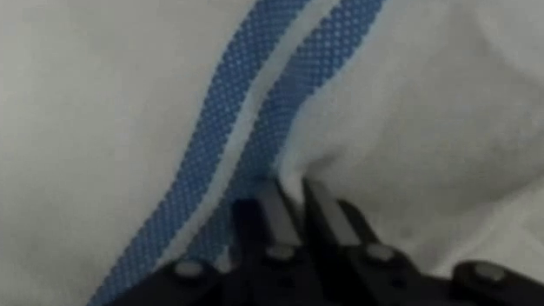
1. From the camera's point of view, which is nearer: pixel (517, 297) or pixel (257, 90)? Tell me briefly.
Pixel (517, 297), it seems.
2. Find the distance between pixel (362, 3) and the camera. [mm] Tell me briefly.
Around 164 mm.
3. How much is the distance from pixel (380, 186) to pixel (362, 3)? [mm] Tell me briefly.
approx 50 mm
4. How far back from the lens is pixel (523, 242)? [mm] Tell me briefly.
Somewhere near 190 mm.
